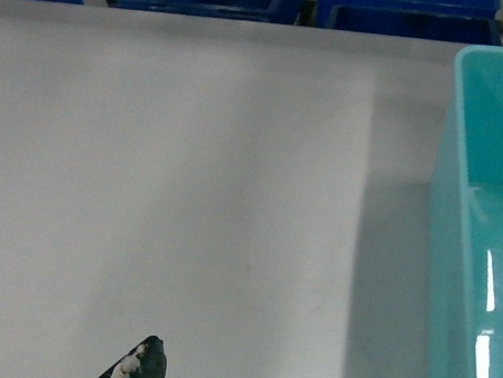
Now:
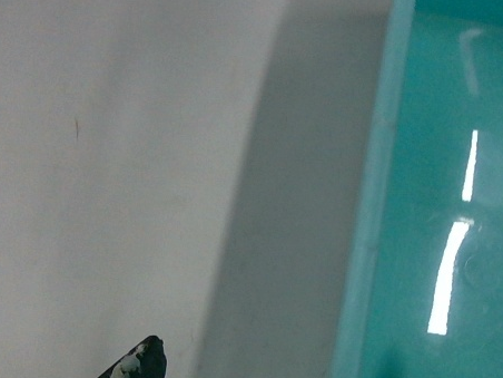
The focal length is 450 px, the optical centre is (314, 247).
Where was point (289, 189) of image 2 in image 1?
[384, 294]
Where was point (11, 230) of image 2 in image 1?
[214, 334]
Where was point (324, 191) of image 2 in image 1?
[406, 294]
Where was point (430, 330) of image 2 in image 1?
[490, 377]
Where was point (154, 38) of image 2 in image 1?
[284, 210]
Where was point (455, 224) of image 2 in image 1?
[493, 308]
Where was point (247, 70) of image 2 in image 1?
[345, 225]
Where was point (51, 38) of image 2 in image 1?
[223, 216]
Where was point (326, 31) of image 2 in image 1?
[389, 197]
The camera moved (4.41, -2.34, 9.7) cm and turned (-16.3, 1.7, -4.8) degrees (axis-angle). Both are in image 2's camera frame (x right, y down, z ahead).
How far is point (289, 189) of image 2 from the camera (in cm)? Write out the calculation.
Same point in image 1: (384, 294)
Lens distortion: small
With the camera's turn undone = (384, 294) rotated by (16.3, -1.7, 4.8) degrees = (372, 170)
Shift in x = 372 − 289 = 83 px
Pixels from centre = 372 − 314 = 58 px
Depth = (focal length × move right − pixels from centre × move ahead) ÷ shift = (450 × 4.41 − 58 × 9.7) ÷ 83 = (1984.5 − 562.6) ÷ 83 = 1421.9 ÷ 83 = 17.1 cm
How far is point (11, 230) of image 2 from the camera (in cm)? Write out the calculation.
Same point in image 1: (214, 334)
Lens distortion: small
With the camera's turn undone = (214, 334) rotated by (16.3, -1.7, 4.8) degrees = (199, 196)
Shift in x = 199 − 11 = 188 px
Pixels from centre = 199 − 314 = -115 px
Depth = (focal length × move right − pixels from centre × move ahead) ÷ shift = (450 × 4.41 − (-115) × 9.7) ÷ 188 = (1984.5 − (-1115.5)) ÷ 188 = 3100 ÷ 188 = 16.5 cm
